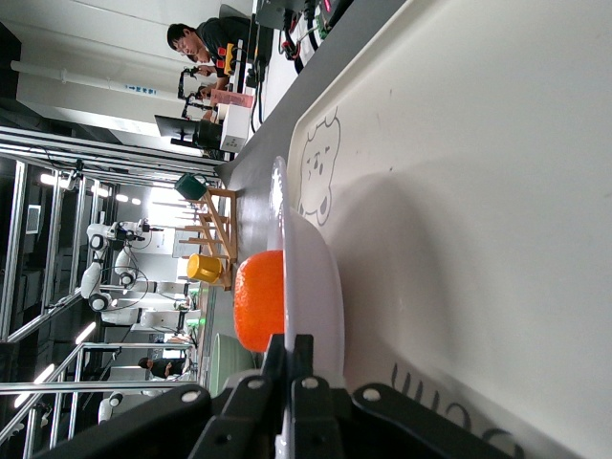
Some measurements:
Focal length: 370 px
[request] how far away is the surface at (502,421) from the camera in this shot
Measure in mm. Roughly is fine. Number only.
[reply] 116
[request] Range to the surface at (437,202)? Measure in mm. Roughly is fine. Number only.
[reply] 162
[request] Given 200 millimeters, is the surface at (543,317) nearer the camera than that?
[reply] Yes
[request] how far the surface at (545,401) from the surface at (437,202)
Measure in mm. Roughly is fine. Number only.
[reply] 85
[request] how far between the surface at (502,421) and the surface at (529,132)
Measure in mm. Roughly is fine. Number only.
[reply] 93
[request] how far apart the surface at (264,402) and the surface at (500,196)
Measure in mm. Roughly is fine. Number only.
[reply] 104
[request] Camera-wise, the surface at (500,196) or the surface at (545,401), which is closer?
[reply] surface at (545,401)
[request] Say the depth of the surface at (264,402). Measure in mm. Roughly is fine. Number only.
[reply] 109
